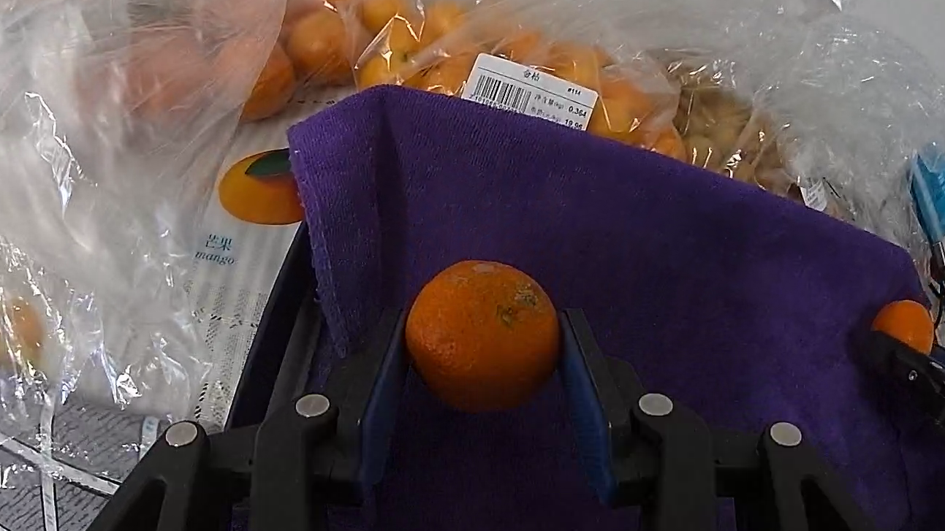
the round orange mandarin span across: 4 cm
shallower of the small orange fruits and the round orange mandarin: the round orange mandarin
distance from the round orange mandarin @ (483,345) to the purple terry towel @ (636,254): 10 cm
